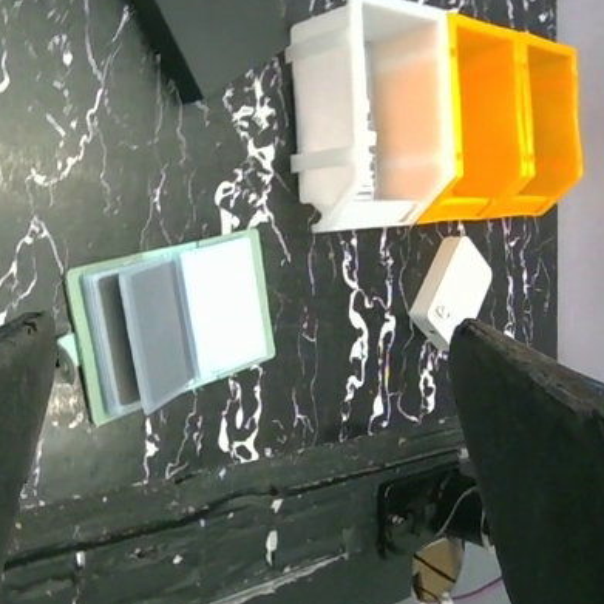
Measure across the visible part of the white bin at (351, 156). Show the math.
Physical size ≈ 13.5 cm
Opposite edges: (295, 111), (452, 102)
Size in the image = √((452 - 295)² + (111 - 102)²) = 157 px
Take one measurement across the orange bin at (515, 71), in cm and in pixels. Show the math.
Physical size ≈ 18.1 cm
Opposite edges: (497, 217), (523, 33)
Size in the image = √((523 - 497)² + (217 - 33)²) = 186 px
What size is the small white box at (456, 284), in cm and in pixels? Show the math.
Physical size ≈ 10.8 cm
Opposite edges: (429, 341), (474, 247)
Size in the image = √((474 - 429)² + (341 - 247)²) = 104 px
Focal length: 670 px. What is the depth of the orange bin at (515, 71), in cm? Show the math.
Depth = focal length · physical size / size in the image = 670 · 18.1 / 186 = 65.2 cm
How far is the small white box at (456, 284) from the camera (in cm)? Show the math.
Depth = focal length · physical size / size in the image = 670 · 10.8 / 104 = 69.6 cm
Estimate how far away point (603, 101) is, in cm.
84.0
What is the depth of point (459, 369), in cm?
14.3
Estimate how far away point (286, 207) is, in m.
0.549
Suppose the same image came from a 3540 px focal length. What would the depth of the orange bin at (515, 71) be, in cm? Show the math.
Depth = focal length · physical size / size in the image = 3540 · 18.1 / 186 = 344.5 cm
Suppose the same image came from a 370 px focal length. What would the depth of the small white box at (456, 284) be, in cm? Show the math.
Depth = focal length · physical size / size in the image = 370 · 10.8 / 104 = 38.4 cm
